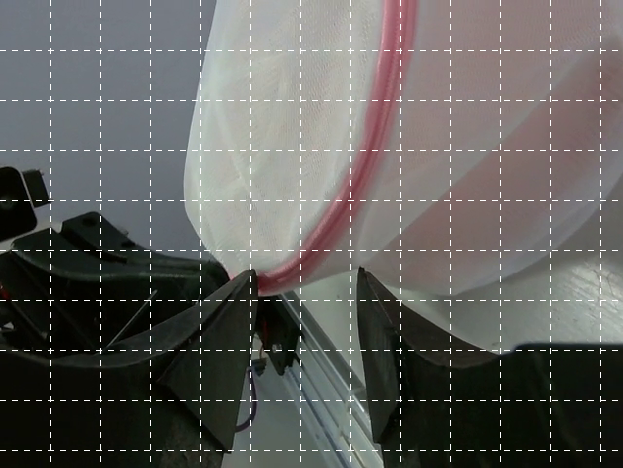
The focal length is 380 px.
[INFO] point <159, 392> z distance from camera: 2.4 inches.
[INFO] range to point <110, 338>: 7.9 inches.
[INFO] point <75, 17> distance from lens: 21.0 inches.
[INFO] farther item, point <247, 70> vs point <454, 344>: Point <247, 70>.
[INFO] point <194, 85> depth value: 24.9 inches.
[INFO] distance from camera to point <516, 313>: 7.8 inches.
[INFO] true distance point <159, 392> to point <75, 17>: 25.8 inches.
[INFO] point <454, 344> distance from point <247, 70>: 5.3 inches.
